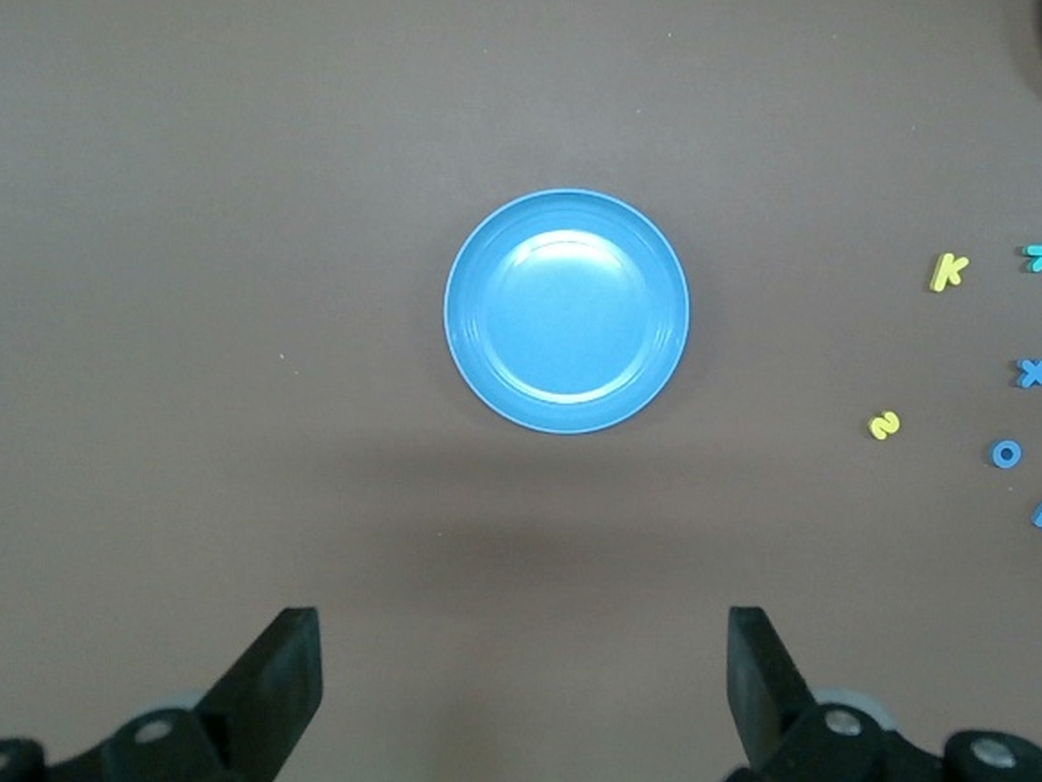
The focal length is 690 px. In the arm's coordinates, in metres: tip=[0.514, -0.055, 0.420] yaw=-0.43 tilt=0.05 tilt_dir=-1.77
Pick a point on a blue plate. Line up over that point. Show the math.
Blue plate: at (566, 295)
Going straight down, the gripper lands at: (551, 366)
Offset right in the picture: about 0.015 m
Offset up in the picture: about 0.059 m
Picture right, in the arm's axes = (cos(yaw), sin(yaw)) = (cos(-0.43), sin(-0.43)) = (0.909, -0.417)
Picture up, in the arm's axes = (-sin(yaw), cos(yaw)) = (0.417, 0.909)
Move = offset right * picture right + offset up * picture up = 0.015 * (0.909, -0.417) + 0.059 * (0.417, 0.909) = (0.038, 0.047) m
Target = tip + move = (0.514, -0.055) + (0.038, 0.047) = (0.552, -0.008) m
Length of the move = sqrt(0.038^2 + 0.047^2) = 0.060 m
Lined up before the move (within 0.02 m)? 0.060 >= 0.02, so no
